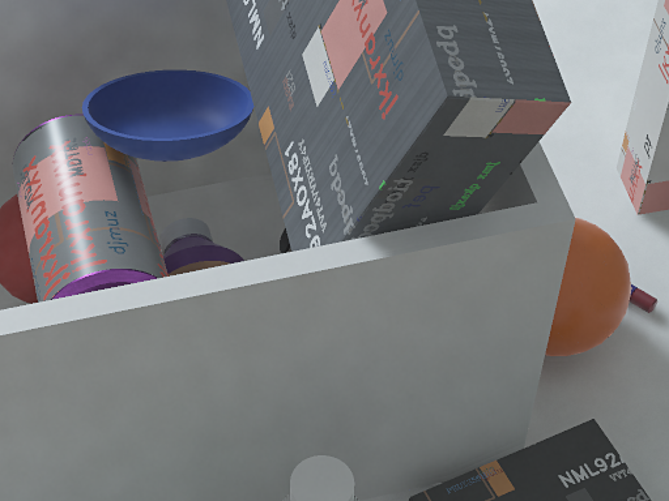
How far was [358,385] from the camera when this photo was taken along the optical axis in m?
0.76

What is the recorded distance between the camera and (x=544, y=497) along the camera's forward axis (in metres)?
0.84

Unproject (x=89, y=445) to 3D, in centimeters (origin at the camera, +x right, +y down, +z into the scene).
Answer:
(-11.9, 9.5, 74.2)

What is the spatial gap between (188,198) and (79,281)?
26.6cm

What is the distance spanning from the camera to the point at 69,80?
89.3 centimetres

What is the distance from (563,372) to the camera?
0.92 m

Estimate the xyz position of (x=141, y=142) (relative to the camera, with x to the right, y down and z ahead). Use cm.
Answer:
(-9.5, -5.3, 75.9)

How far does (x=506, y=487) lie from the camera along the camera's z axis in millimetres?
842

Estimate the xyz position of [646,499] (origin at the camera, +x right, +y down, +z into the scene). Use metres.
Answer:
(0.169, 0.135, 0.840)

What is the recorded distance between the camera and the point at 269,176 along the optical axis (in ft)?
3.29

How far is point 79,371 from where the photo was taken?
2.270 ft

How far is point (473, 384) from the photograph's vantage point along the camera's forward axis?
79.2cm

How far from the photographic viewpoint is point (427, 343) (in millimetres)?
751
